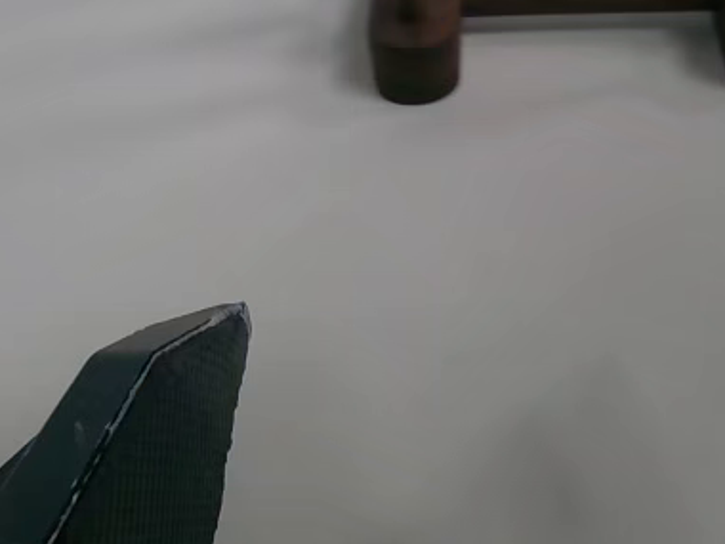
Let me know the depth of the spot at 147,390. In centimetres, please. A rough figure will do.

7 centimetres

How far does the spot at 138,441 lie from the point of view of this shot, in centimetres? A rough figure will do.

7 centimetres

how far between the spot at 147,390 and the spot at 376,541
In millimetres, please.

51 millimetres

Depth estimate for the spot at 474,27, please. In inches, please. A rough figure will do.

8 inches

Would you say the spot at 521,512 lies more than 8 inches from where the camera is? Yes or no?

no

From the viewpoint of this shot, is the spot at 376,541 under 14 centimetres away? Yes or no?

yes

